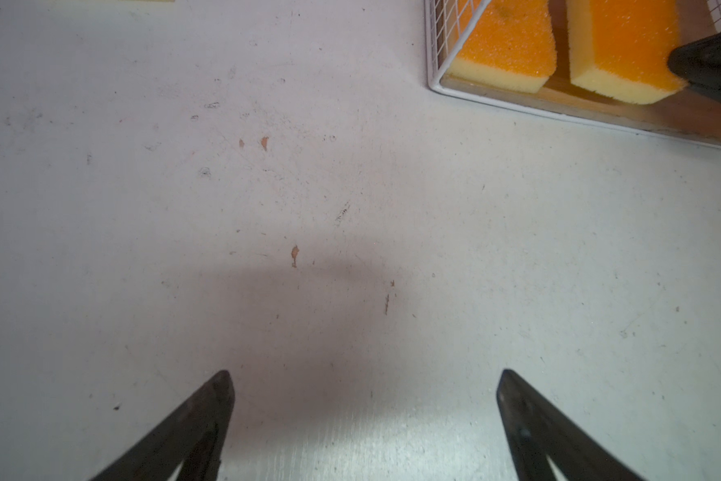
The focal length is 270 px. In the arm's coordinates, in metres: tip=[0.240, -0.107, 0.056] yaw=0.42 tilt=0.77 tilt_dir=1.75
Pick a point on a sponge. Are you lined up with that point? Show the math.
Sponge: pixel (623, 27)
Going straight down, the gripper lands at: (340, 365)
Error right in the picture ≈ 0.182 m
Error up in the picture ≈ 0.198 m
Picture right, in the arm's axes = (cos(yaw), sin(yaw)) = (cos(0.42), sin(0.42)) = (0.913, 0.408)
Picture up, in the arm's axes = (-sin(yaw), cos(yaw)) = (-0.408, 0.913)
Move = error right × picture right + error up × picture up = 0.182 × (0.913, 0.408) + 0.198 × (-0.408, 0.913) = (0.085, 0.255) m
New position = tip + move = (0.240, -0.107) + (0.085, 0.255) = (0.325, 0.148) m
Length of the move = √(0.085² + 0.255²) = 0.269 m
Lined up (within 0.02 m)? 0.269 ≥ 0.02, so no
